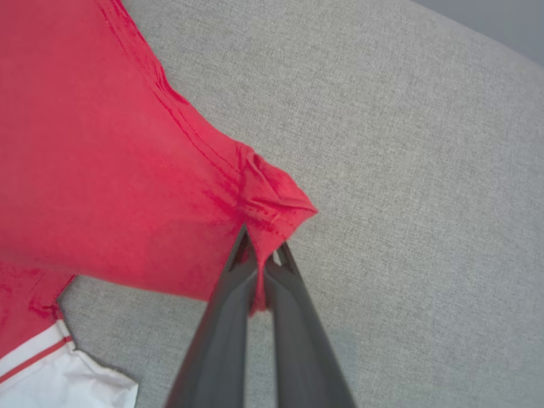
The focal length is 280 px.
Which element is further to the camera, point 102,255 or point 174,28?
point 174,28

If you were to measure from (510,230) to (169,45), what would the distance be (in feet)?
0.962

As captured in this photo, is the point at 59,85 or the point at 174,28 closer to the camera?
the point at 59,85

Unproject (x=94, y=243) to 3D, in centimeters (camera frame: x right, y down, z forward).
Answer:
(-10.7, 2.4, 15.9)

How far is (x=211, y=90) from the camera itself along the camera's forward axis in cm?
19.1

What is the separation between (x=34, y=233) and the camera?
0.152 metres

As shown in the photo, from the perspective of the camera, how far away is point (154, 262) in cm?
16.6

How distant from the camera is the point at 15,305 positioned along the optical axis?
14.9cm

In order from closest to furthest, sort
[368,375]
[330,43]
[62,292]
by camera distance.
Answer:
[62,292] → [368,375] → [330,43]

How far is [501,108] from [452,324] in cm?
18.4

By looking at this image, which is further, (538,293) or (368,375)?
(538,293)

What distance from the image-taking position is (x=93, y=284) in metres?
0.160

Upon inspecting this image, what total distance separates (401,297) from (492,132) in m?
0.157

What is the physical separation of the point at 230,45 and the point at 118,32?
77mm

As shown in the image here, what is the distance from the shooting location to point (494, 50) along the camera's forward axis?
0.260 meters

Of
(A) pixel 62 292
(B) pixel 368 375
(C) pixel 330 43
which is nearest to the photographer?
(A) pixel 62 292

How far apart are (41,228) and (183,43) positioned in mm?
155

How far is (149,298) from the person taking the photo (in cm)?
16.6

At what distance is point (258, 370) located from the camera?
0.575 ft

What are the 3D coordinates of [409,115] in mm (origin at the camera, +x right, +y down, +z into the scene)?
(105, -68, 221)

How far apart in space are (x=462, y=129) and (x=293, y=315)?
23.4 cm

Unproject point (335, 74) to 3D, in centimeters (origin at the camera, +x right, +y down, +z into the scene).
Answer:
(4.7, -9.8, 21.4)

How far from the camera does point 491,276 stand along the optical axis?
217mm
